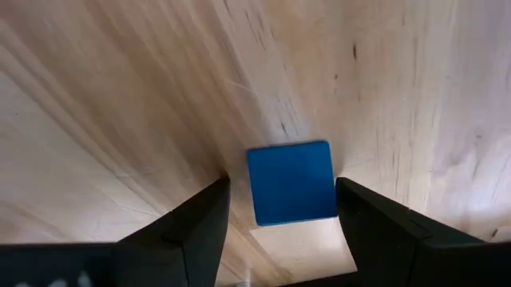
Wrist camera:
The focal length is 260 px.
From the image, the width of the blue block at [290, 168] is estimated at 3.1 cm.
